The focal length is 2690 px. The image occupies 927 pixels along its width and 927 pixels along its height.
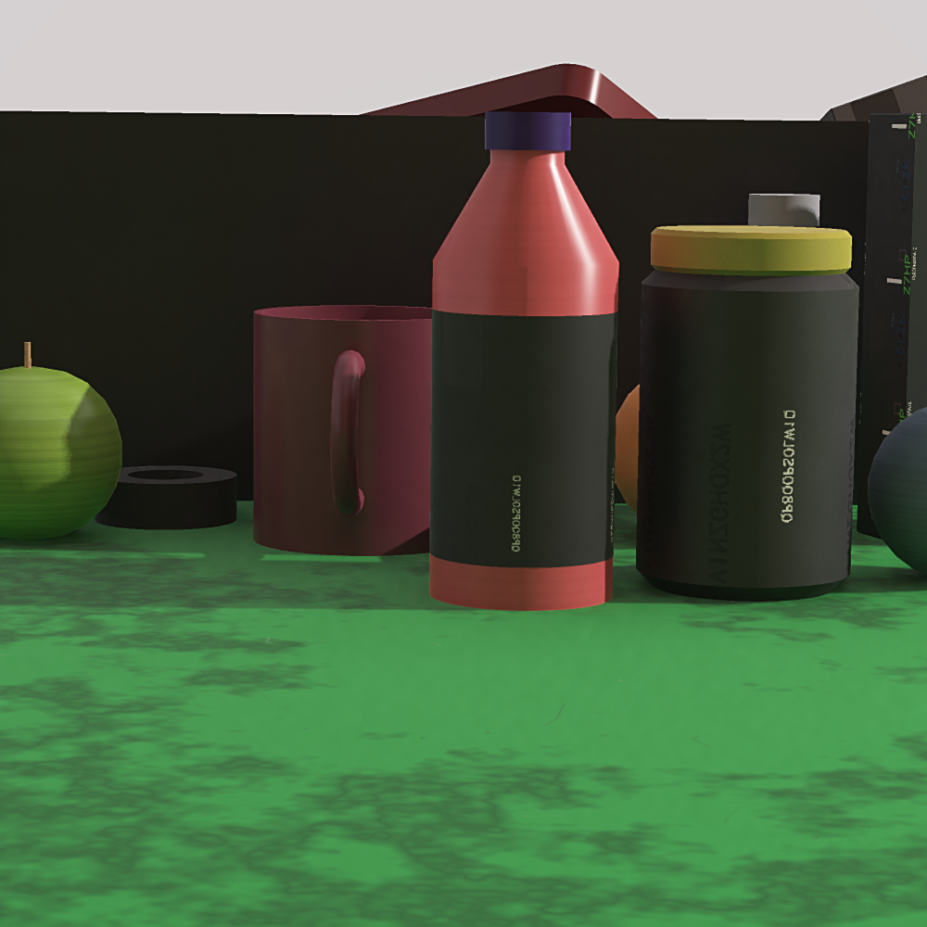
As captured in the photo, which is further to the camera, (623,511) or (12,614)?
(623,511)

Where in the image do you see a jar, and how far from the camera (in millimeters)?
[747, 412], 937 millimeters

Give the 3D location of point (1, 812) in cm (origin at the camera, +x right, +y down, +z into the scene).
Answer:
(-11.2, 8.4, 64.8)

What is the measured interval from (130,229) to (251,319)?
0.066 m

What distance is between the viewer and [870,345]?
3.610ft

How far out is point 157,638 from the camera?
870 millimetres

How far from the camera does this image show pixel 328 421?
1.035 metres

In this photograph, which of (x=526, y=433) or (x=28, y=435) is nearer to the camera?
(x=526, y=433)

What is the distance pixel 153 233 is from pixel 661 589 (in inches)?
12.76

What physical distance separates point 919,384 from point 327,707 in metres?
0.391

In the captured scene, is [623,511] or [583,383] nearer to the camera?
[583,383]

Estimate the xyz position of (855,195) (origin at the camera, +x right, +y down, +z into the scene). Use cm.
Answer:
(17.2, -11.8, 118.1)

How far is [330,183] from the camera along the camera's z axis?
46.14 inches

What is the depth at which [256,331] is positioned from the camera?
3.477ft

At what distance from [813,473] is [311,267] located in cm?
31.2

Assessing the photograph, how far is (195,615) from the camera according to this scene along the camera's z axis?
91.2 centimetres

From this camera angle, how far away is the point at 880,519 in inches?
38.95

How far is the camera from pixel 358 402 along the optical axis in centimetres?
100.4
